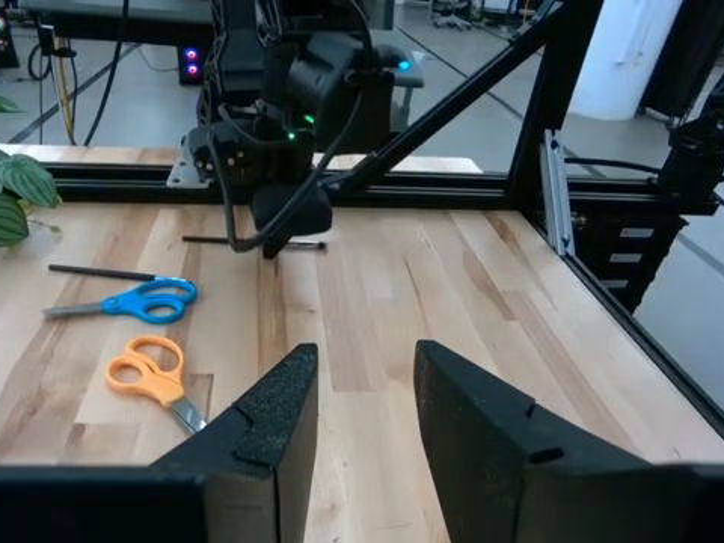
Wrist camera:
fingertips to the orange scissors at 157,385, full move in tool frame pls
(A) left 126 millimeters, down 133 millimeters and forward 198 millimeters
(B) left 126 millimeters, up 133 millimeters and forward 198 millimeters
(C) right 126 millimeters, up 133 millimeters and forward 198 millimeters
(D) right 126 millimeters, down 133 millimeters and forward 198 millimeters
(A)
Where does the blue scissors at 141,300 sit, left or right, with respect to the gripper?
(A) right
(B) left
(B)
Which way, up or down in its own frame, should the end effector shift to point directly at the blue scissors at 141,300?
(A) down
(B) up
(A)
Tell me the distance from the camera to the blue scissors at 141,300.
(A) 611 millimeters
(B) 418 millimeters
(B)
